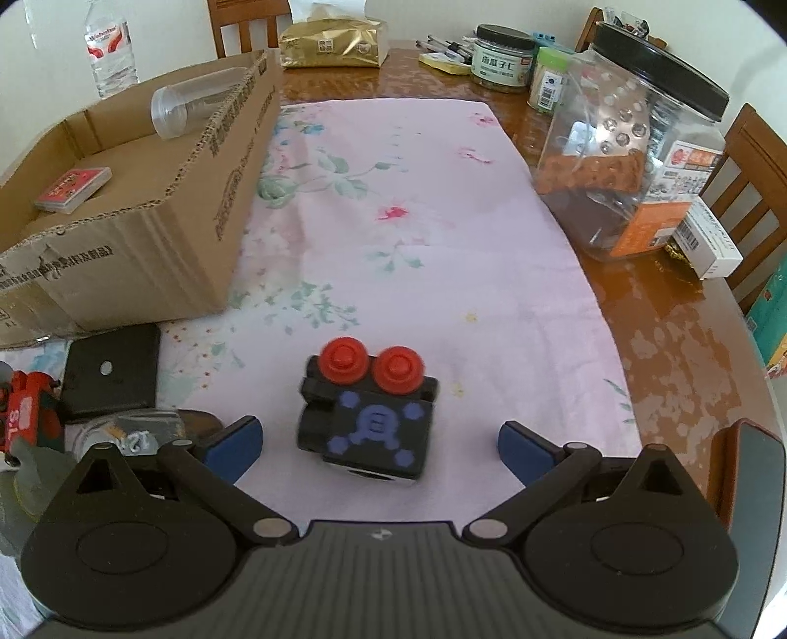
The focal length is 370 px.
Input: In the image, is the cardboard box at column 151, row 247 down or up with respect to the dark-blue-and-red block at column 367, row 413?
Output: up
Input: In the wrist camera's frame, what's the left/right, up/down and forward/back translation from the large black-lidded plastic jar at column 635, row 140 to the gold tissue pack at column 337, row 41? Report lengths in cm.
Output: 19.7cm to the left, then 25.6cm up, then 19.4cm forward
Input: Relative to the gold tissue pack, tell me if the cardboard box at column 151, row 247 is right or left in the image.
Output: left
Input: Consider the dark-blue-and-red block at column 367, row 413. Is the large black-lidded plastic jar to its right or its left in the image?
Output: right
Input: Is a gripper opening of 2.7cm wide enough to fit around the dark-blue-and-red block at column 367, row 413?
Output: no
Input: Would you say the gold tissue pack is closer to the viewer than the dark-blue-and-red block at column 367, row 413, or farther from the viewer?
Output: farther
